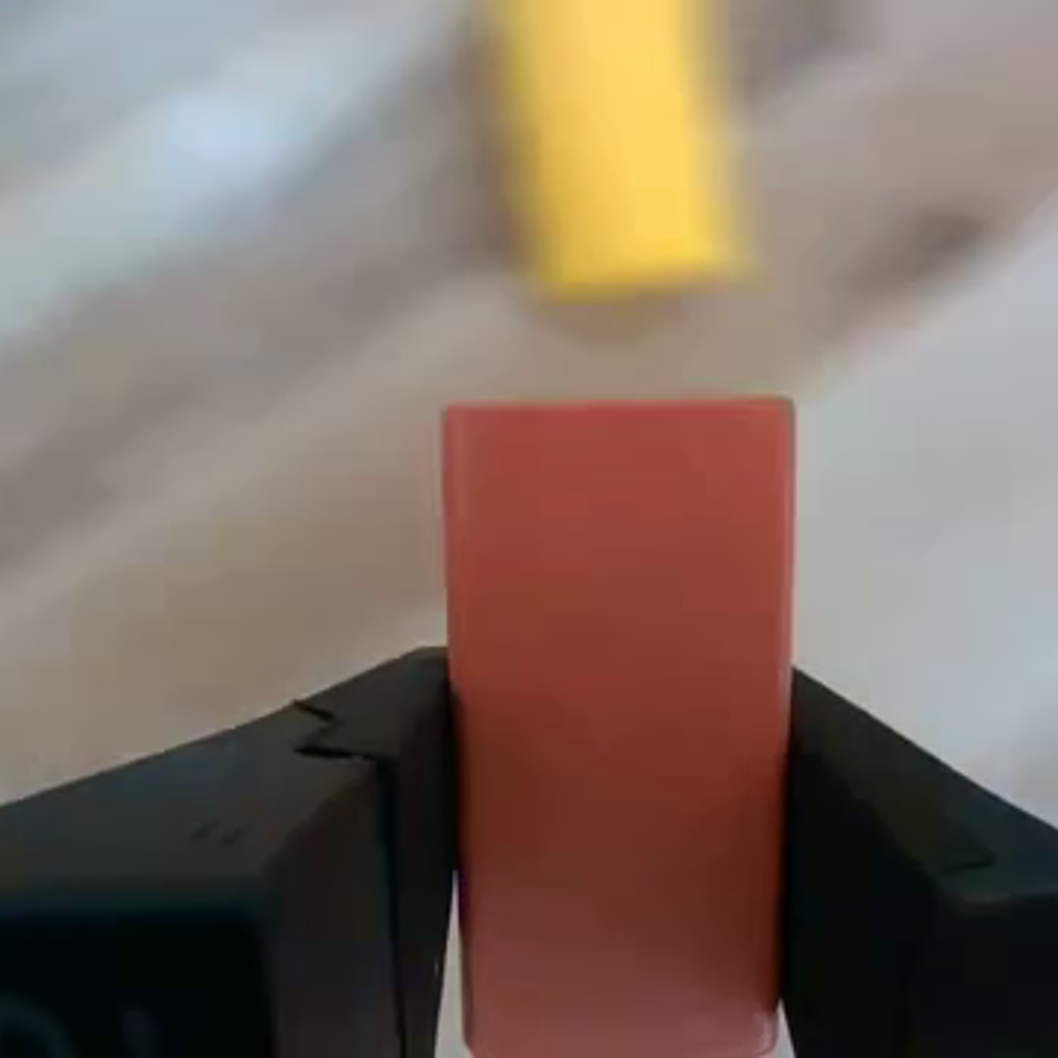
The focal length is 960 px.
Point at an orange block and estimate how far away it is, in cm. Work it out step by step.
Position in the image: (621, 501)
Opposite edges: (459, 728), (786, 728)
Size in the image = 786 − 459 = 327 px
Actual size ≈ 2.9 cm
Distance = focal length × actual size / size in the image = 960 × 2.9 / 327 = 8.5 cm
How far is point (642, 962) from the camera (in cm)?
8.7
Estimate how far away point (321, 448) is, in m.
0.17
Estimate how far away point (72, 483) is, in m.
0.16
